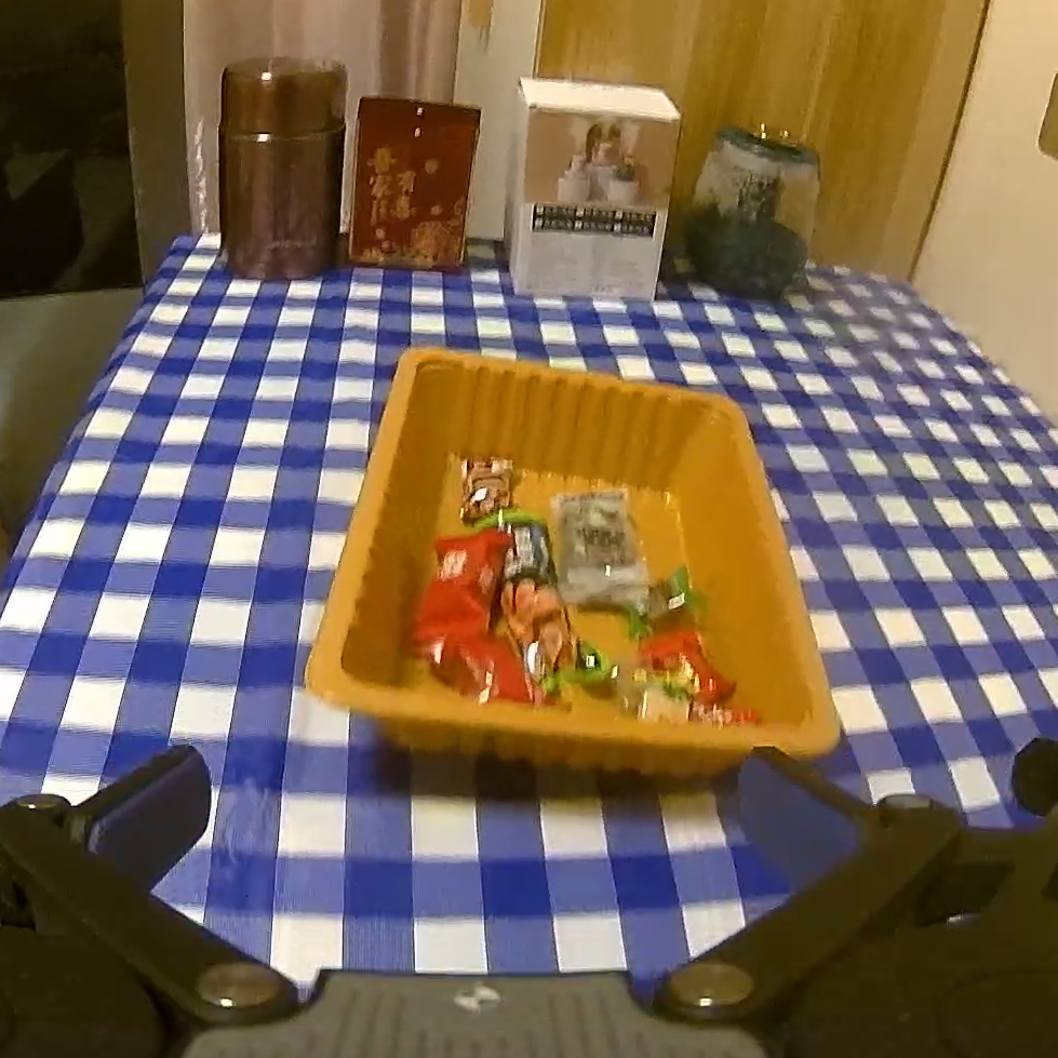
Guess how far the white box at 594,153 is from the lens.
A) 31.9 cm
B) 62.1 cm
Answer: B)
Guess how far the orange plastic tray is from the lens.
A) 50.3 cm
B) 100.9 cm
Answer: A)
Guess how far the brown canister is from the lens.
A) 119.0 cm
B) 238.7 cm
C) 59.3 cm
D) 478.7 cm
Answer: C)
Guess how far the dark red candy wrapper at 481,666 is from the lens.
A) 17.8 cm
B) 25.0 cm
C) 35.2 cm
D) 12.7 cm
Answer: C)
teleop here, will the orange plastic tray fit between the pads at 50 cm open?
A) Yes
B) No
Answer: A)
